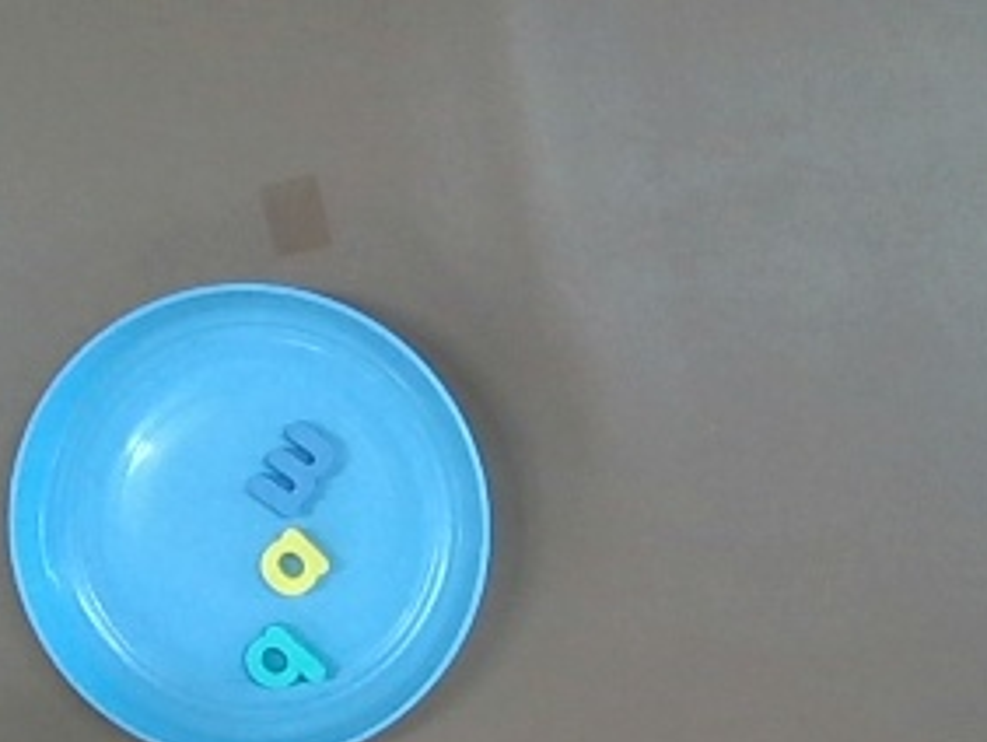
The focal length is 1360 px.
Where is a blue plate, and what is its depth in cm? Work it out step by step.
Location: (162, 484)
Opposite edges: (12, 525), (488, 525)
Size in the image = 488 - 12 = 476 px
True size ≈ 19.7 cm
Depth = focal length * true size / size in the image = 1360 * 19.7 / 476 = 56.3 cm
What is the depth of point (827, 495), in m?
0.569
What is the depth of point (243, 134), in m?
0.562
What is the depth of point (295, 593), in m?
0.576
